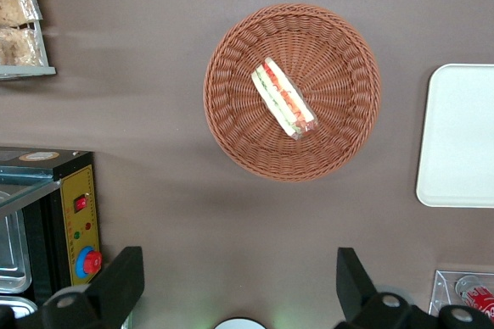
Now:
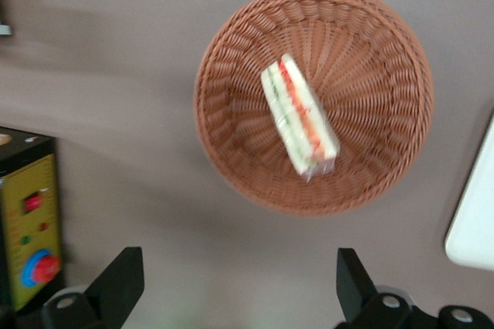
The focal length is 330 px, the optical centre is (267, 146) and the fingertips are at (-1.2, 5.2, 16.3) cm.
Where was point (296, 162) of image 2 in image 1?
[286, 128]
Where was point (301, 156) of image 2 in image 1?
[289, 123]
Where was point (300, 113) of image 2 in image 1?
[283, 95]
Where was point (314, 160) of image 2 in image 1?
[298, 125]
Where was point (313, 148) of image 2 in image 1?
[296, 116]
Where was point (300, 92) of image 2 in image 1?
[281, 80]
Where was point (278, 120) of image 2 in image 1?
[269, 103]
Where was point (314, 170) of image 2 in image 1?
[300, 134]
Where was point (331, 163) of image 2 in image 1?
[311, 124]
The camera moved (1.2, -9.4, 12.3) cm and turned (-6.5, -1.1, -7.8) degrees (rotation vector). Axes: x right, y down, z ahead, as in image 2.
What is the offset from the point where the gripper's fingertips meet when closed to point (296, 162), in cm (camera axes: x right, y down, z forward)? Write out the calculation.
Same point in image 1: (286, 128)
Lens distortion: small
Corrected for the turn = (286, 128) rotated by (6.5, 1.1, 7.8) degrees = (297, 93)
Shift in y = 93 - 162 = -69 px
Pixels from centre = 93 - 146 = -53 px
Depth = (focal length * move down - pixels from centre * move ahead) / shift = (330 * (-9.4) - (-53) * 12.3) / (-69) = (-3102 - (-651.9)) / (-69) = -2450.1 / (-69) = 35.5 cm
Right of the camera = (x - centre x) * depth / focal length = (296 - 267) * 35.5 / 330 = 3.1 cm
Down from the camera = (y - centre y) * depth / focal length = (162 - 146) * 35.5 / 330 = 1.7 cm
Offset = (right, down, depth) - fingertips = (3.1, 1.7, 35.5) - (-1.2, 5.2, 16.3) = (4.3, -3.5, 19.2) cm
Between the fingers? no
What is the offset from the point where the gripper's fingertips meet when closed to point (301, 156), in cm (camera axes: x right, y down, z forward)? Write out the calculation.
Same point in image 1: (289, 123)
Lens distortion: small
Corrected for the turn = (289, 123) rotated by (6.5, 1.1, 7.8) degrees = (301, 89)
Shift in y = 89 - 156 = -67 px
Pixels from centre = 89 - 146 = -57 px
Depth = (focal length * move down - pixels from centre * move ahead) / shift = (330 * (-9.4) - (-57) * 12.3) / (-67) = (-3102 - (-701.1)) / (-67) = -2400.9 / (-67) = 35.8 cm
Right of the camera = (x - centre x) * depth / focal length = (301 - 267) * 35.8 / 330 = 3.7 cm
Down from the camera = (y - centre y) * depth / focal length = (156 - 146) * 35.8 / 330 = 1.1 cm
Offset = (right, down, depth) - fingertips = (3.7, 1.1, 35.8) - (-1.2, 5.2, 16.3) = (4.9, -4.1, 19.5) cm
Between the fingers? no
